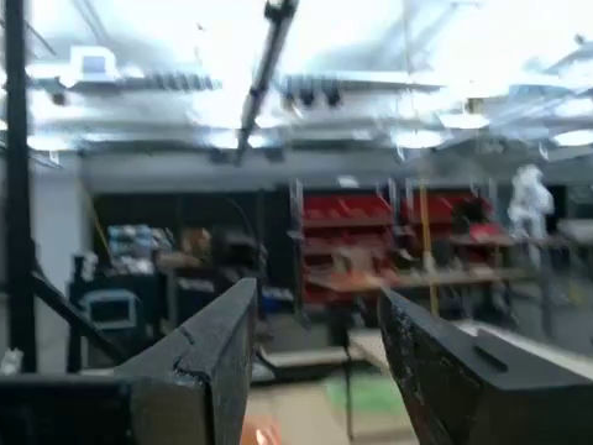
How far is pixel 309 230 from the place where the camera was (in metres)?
4.135

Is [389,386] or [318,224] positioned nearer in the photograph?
[389,386]

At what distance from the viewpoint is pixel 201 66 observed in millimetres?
3561

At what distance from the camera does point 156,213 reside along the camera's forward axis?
449.6 centimetres

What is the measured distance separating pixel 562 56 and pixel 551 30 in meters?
0.514

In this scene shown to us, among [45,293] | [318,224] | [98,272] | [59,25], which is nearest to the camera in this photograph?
[45,293]

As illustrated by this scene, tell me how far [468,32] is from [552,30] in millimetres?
723

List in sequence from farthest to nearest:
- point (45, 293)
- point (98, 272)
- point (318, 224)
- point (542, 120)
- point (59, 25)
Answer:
point (542, 120), point (318, 224), point (59, 25), point (98, 272), point (45, 293)

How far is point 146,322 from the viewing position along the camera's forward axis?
2519mm

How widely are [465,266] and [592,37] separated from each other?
2.325 m

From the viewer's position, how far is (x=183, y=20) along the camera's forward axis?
3.114 metres

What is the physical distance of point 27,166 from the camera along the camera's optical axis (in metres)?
0.639

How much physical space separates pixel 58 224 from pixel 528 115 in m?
5.587

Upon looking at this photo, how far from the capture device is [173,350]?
6.5cm

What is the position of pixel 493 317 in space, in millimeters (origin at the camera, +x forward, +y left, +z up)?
(3675, -1764, -852)

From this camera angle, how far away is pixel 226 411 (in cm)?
7.2

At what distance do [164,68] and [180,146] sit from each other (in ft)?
4.145

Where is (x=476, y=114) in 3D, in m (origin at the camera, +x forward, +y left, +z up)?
(4.677, -2.046, 1.236)

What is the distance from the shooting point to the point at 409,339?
0.084 metres

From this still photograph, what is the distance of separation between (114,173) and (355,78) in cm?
291.1

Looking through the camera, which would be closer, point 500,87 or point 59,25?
point 59,25

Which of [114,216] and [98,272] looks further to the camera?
[114,216]

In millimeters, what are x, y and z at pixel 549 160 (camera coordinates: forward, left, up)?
(4929, -3012, 745)
